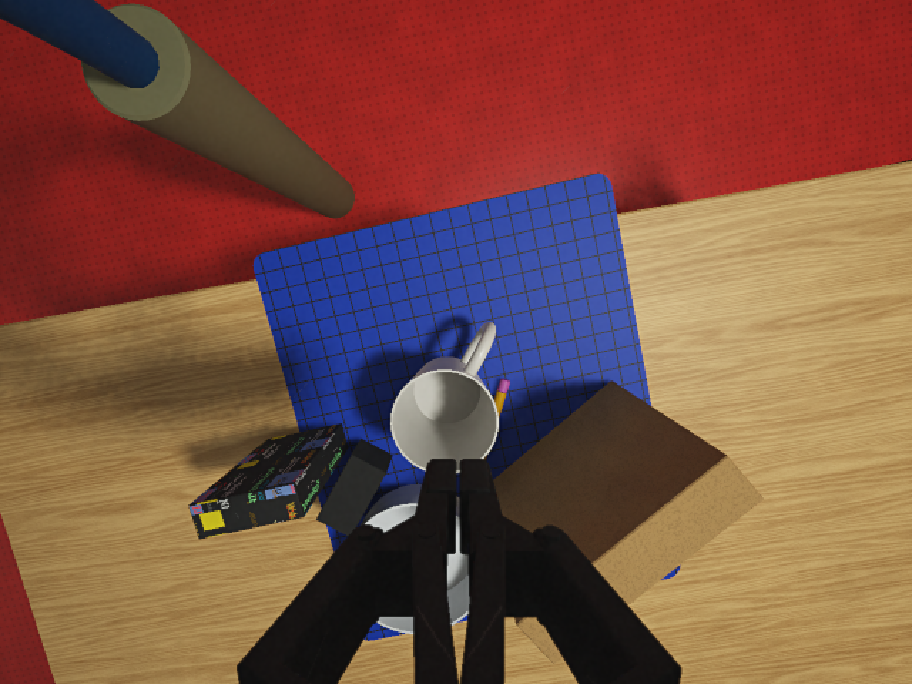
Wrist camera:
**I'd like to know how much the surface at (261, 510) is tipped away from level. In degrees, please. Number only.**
0

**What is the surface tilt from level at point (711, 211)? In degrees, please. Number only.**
0

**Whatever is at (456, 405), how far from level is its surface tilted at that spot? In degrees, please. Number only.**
0

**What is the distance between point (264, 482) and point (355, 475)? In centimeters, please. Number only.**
9.3

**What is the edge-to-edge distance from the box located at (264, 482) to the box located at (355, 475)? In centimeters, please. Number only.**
0.6

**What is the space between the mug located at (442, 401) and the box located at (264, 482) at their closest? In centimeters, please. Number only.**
6.5

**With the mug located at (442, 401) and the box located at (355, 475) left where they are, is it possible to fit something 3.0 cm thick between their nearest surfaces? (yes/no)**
yes

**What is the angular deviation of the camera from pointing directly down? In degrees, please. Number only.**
8

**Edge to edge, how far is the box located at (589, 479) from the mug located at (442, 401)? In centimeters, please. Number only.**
5.5

